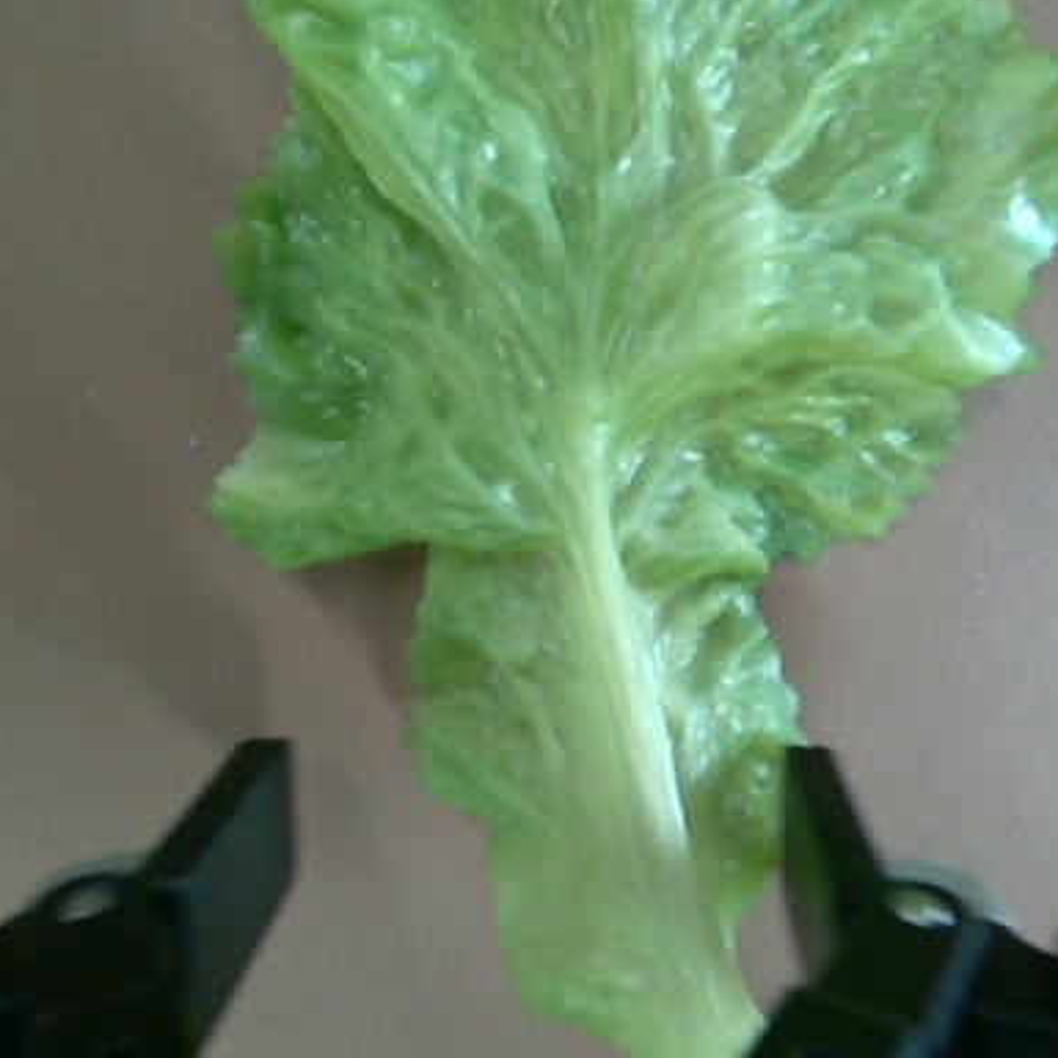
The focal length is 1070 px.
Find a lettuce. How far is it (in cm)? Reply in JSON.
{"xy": [659, 196], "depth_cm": 13.5}
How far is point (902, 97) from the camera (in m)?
0.14
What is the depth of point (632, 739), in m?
0.14
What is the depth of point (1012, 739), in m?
0.17
